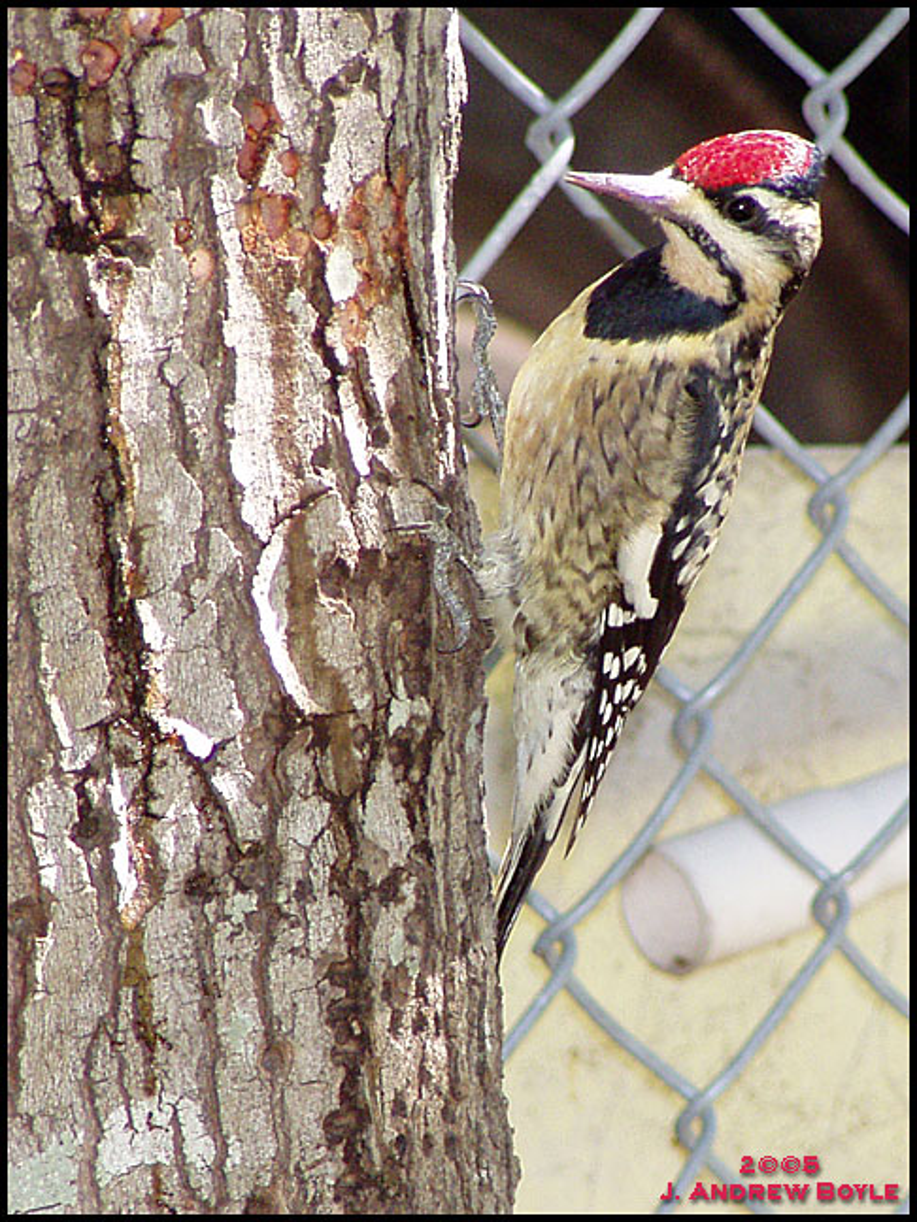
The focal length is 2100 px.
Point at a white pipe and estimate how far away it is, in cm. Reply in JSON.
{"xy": [757, 874], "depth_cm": 52.8}
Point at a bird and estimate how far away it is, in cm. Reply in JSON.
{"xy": [636, 459], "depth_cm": 44.2}
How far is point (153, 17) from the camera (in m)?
0.302
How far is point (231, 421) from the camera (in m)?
0.312
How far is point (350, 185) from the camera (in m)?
0.318
